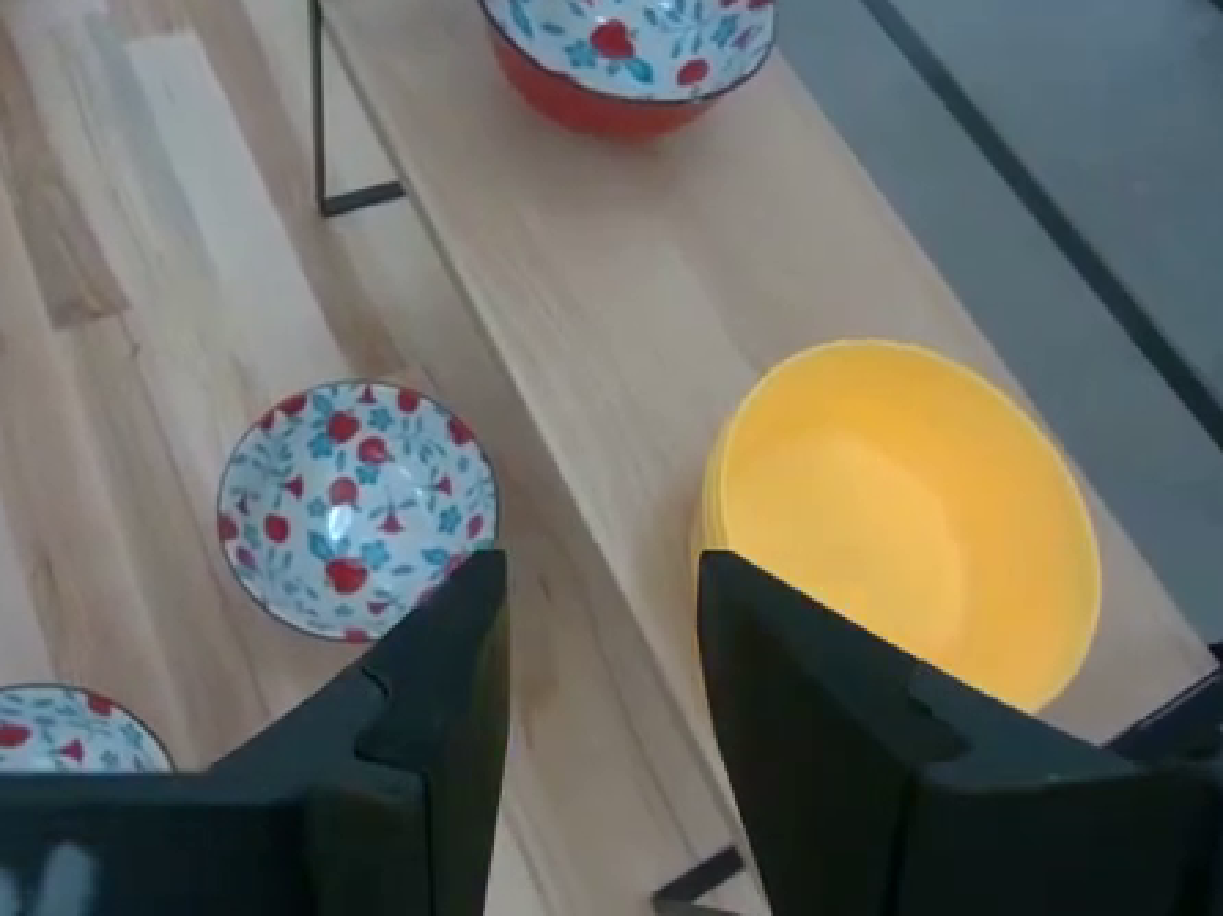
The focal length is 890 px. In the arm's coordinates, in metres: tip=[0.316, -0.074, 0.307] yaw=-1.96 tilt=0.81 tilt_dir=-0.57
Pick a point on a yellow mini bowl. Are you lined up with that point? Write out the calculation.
Yellow mini bowl: at (889, 486)
Where the gripper would land if it went straight down: (410, 766)
Error right in the image ≈ 0.149 m
Error up in the image ≈ 0.083 m
Image right, in the arm's axes = (cos(yaw), sin(yaw)) = (cos(-1.96), sin(-1.96)) = (-0.379, -0.925)
Image up, in the arm's axes = (-sin(yaw), cos(yaw)) = (0.925, -0.379)
Move = error right × image right + error up × image up = 0.149 × (-0.379, -0.925) + 0.083 × (0.925, -0.379) = (0.020, -0.169) m
New position = tip + move = (0.316, -0.074) + (0.020, -0.169) = (0.336, -0.243) m
Length of the move = √(0.020² + (-0.169)²) = 0.170 m
Lined up (within 0.02 m)? 0.170 ≥ 0.02, so no
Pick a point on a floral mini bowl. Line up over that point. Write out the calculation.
Floral mini bowl: at (360, 486)
Where the gripper would land if it went straight down: (410, 766)
Error right in the image ≈ -0.032 m
Error up in the image ≈ 0.128 m
Image right, in the arm's axes = (cos(yaw), sin(yaw)) = (cos(-1.96), sin(-1.96)) = (-0.379, -0.925)
Image up, in the arm's axes = (-sin(yaw), cos(yaw)) = (0.925, -0.379)
Move = error right × image right + error up × image up = -0.032 × (-0.379, -0.925) + 0.128 × (0.925, -0.379) = (0.131, -0.019) m
New position = tip + move = (0.316, -0.074) + (0.131, -0.019) = (0.447, -0.093) m
Length of the move = √(0.131² + (-0.019)²) = 0.132 m
Lined up before moving (within 0.02 m)? 0.132 ≥ 0.02, so no
